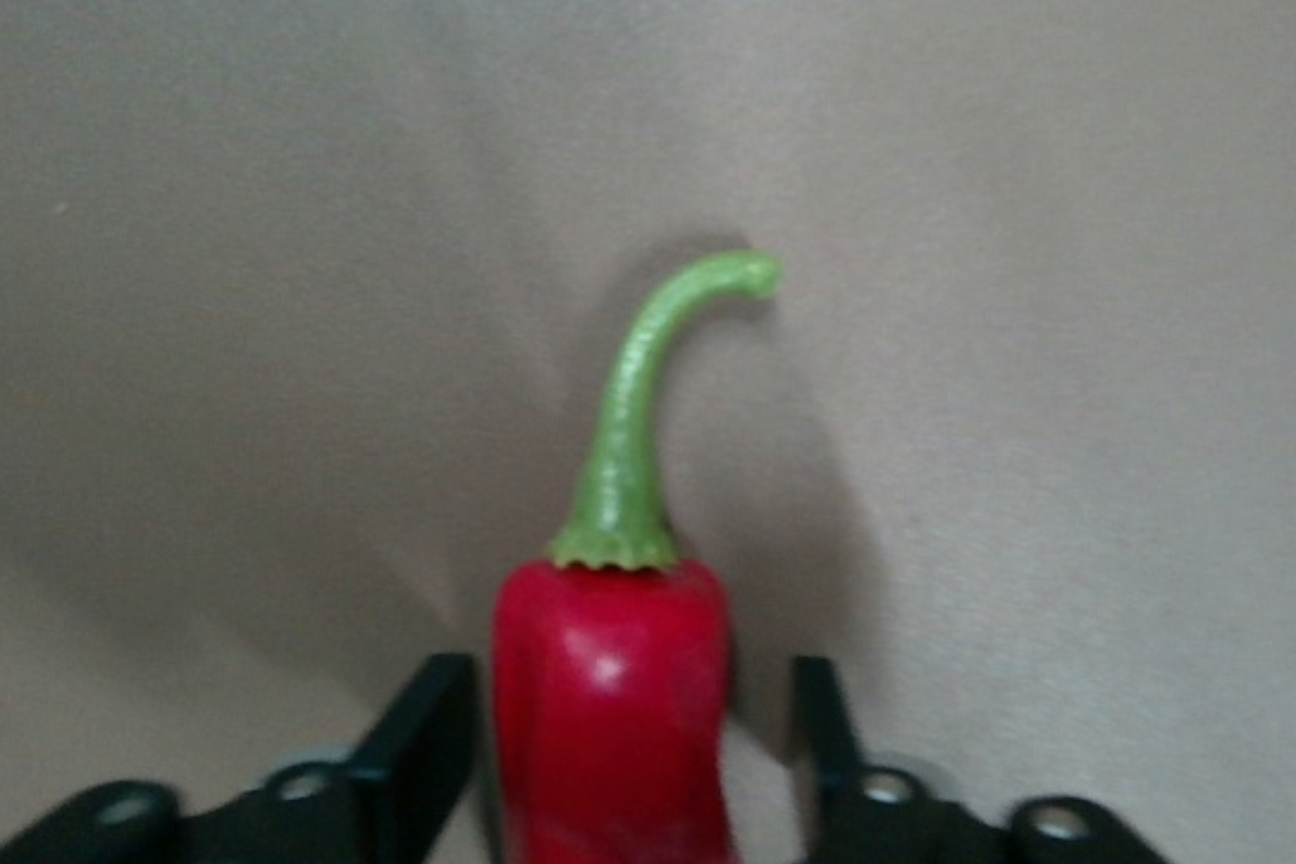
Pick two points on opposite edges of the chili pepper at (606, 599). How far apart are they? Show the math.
Physical span: about 3.3 cm
Endpoints: (497, 597), (726, 603)
Apparent span = sqrt((726 - 497)^2 + (603 - 597)^2) = 229 px
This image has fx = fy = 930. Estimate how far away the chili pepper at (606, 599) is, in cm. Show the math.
Distance from the camera = focal length * physical span / apparent span = 930 * 3.3 / 229 = 13.4 cm
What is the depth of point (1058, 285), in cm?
14.4
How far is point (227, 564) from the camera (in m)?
0.15
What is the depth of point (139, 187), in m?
0.14
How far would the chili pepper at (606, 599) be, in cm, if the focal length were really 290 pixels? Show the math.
Distance from the camera = focal length * physical span / apparent span = 290 * 3.3 / 229 = 4.2 cm
